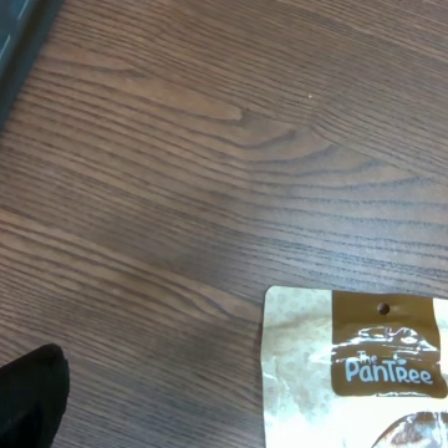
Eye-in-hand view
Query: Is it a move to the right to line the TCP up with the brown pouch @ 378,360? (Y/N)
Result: Y.
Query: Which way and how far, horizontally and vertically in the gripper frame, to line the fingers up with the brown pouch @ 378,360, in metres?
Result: right: 0.065, then down: 0.110
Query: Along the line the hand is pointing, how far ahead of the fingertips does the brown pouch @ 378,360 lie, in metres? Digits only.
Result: 0.114
